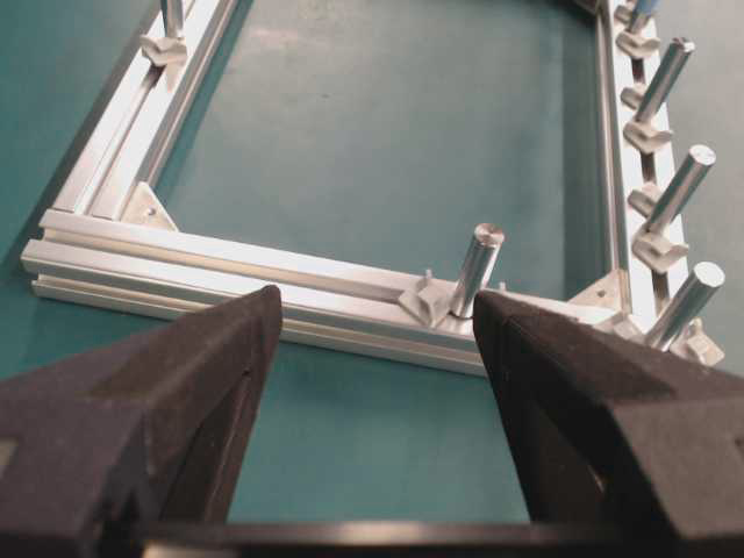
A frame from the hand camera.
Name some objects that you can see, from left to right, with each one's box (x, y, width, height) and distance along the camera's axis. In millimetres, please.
- aluminum frame: [22, 0, 665, 374]; 340 mm
- metal clip: [399, 270, 52, 57]; 332 mm
- metal rod: [450, 223, 56, 96]; 304 mm
- metal clip: [621, 84, 25, 26]; 432 mm
- metal rod: [635, 38, 60, 84]; 379 mm
- metal rod: [644, 263, 81, 88]; 281 mm
- metal rod: [645, 145, 71, 89]; 327 mm

